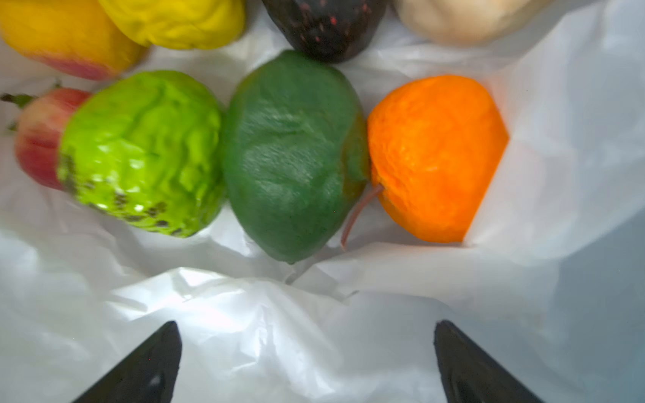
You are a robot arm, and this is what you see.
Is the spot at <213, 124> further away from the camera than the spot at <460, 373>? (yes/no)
yes
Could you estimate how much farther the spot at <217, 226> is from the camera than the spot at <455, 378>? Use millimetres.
Estimated 70mm.
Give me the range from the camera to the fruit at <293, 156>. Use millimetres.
Somewhere near 92mm.
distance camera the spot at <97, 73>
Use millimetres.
129mm from the camera.
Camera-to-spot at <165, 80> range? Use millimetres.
Around 102mm.
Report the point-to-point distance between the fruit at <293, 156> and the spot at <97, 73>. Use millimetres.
Somewhere around 129mm.
